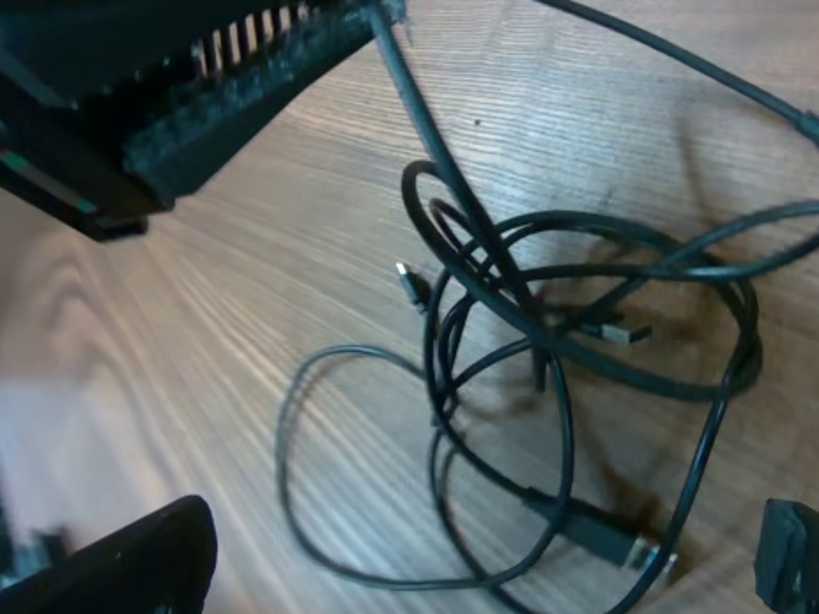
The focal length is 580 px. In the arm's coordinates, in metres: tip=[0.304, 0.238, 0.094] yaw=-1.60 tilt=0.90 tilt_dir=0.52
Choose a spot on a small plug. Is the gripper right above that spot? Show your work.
Small plug: at (416, 285)
Where the gripper would land: (679, 514)
Gap right in the image ≈ -0.116 m
Gap up in the image ≈ 0.100 m
Image right, in the arm's axes = (cos(yaw), sin(yaw)) = (cos(-1.60), sin(-1.60)) = (-0.029, -1.000)
Image up, in the arm's axes = (-sin(yaw), cos(yaw)) = (1.000, -0.029)
Move = gap right * image right + gap up * image up = -0.116 * (-0.029, -1.000) + 0.100 * (1.000, -0.029) = (0.103, 0.113) m
New position = tip + move = (0.304, 0.238) + (0.103, 0.113) = (0.407, 0.351) m
Length of the move = sqrt(0.103^2 + 0.113^2) = 0.153 m
Lined up (within 0.02 m)? 0.153 >= 0.02, so no
